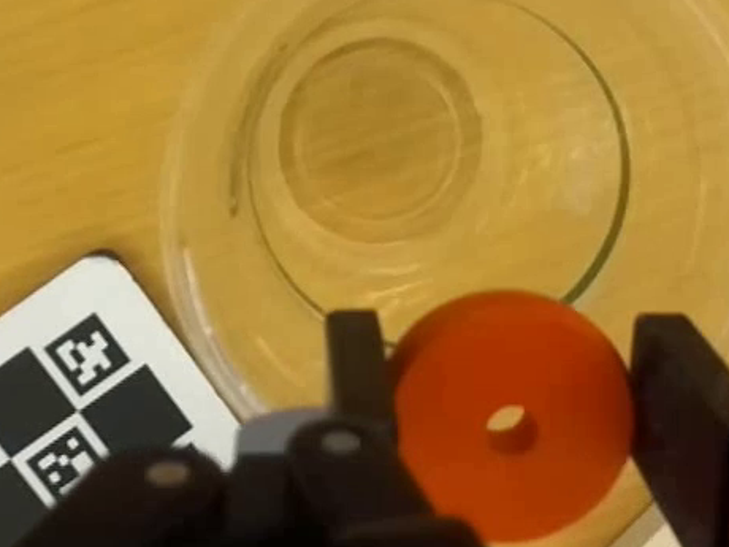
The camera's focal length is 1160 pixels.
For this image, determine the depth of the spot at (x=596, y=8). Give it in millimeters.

281mm

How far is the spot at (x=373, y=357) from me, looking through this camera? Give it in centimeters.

15.0cm

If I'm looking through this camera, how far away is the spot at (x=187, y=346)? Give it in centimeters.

28.5cm

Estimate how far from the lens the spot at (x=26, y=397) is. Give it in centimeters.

27.5cm

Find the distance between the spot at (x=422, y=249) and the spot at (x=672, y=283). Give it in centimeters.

6.4cm

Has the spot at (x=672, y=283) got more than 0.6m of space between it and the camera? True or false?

False

